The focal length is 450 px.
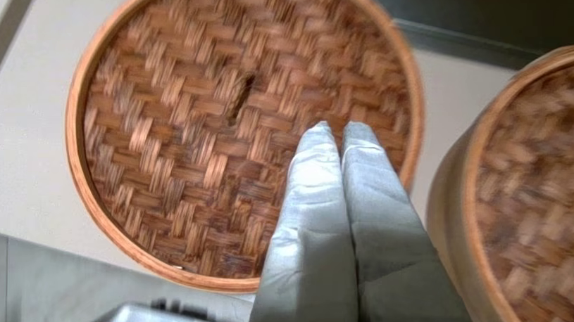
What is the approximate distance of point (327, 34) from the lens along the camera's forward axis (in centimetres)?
33.4

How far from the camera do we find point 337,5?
13.23 inches

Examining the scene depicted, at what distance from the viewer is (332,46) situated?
33.2cm

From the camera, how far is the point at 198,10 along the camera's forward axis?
0.344 meters

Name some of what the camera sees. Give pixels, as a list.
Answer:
- reddish lid (212,116)

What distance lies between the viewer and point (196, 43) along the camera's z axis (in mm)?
337

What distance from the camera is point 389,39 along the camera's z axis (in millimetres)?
324

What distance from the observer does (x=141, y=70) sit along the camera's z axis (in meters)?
0.336
